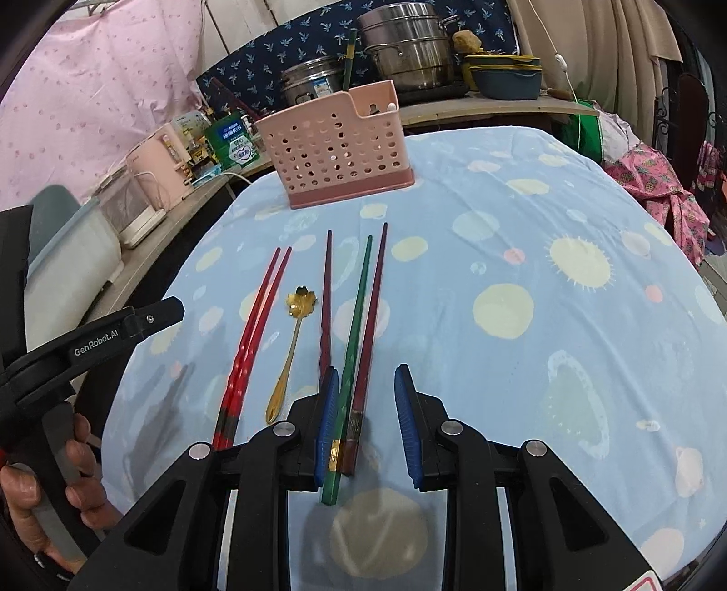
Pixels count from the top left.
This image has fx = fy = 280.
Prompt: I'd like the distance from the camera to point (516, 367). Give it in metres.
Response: roughly 0.152 m

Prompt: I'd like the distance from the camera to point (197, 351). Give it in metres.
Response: roughly 0.245 m

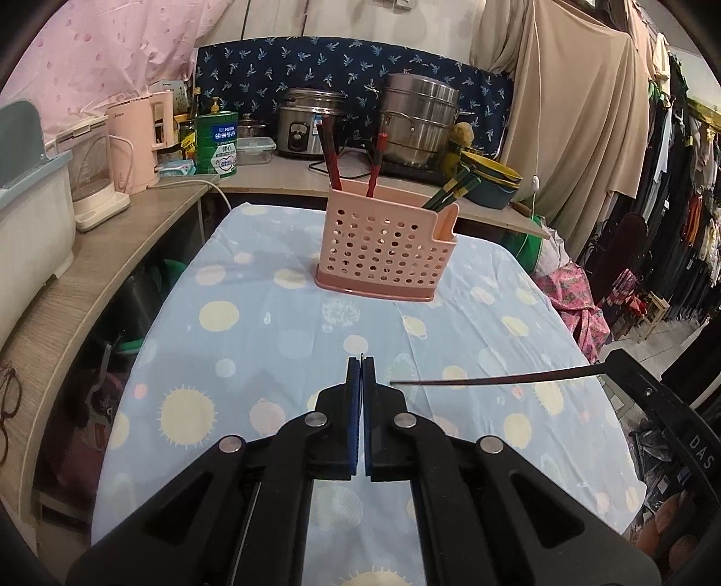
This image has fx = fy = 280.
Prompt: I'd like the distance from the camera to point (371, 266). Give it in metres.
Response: roughly 0.382 m

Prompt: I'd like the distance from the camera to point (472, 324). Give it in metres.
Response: roughly 0.395 m

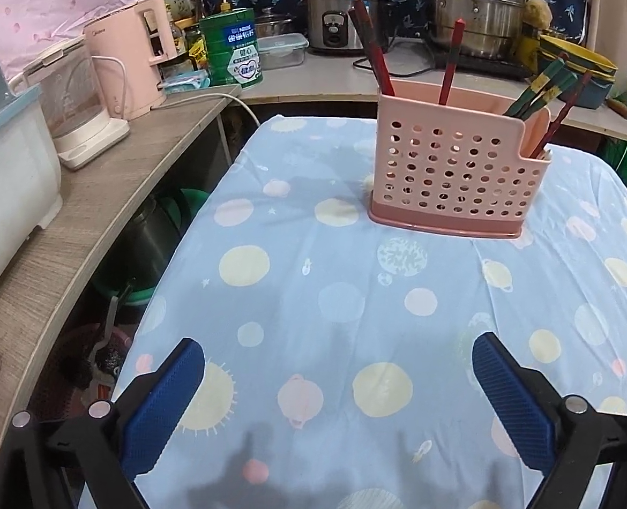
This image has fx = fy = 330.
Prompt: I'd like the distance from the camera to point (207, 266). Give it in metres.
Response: roughly 0.332 m

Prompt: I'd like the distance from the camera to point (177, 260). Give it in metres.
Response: roughly 0.345 m

